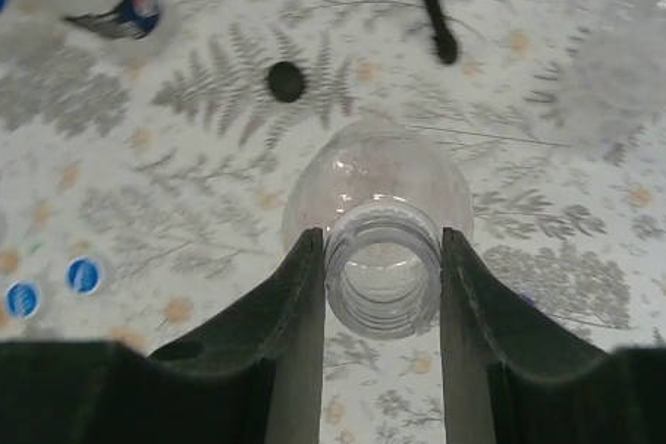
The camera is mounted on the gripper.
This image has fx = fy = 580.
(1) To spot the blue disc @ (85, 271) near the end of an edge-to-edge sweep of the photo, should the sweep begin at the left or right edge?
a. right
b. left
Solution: a. right
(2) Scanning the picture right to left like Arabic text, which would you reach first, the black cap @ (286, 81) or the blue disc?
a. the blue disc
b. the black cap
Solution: b. the black cap
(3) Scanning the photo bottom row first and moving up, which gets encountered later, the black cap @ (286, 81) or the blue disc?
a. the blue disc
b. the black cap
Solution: b. the black cap
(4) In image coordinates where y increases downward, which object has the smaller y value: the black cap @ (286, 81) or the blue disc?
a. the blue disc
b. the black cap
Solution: b. the black cap
